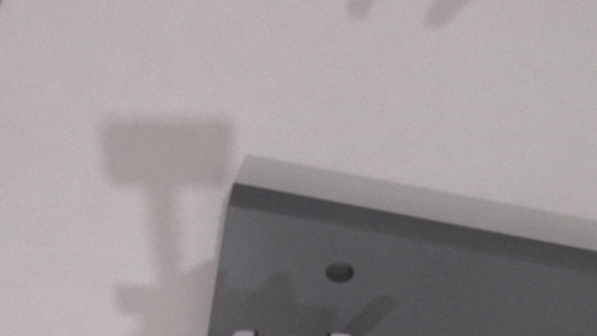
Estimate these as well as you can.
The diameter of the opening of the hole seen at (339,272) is 0.5 inches.
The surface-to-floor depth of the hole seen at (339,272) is 0.2 inches.
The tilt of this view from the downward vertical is 31°.
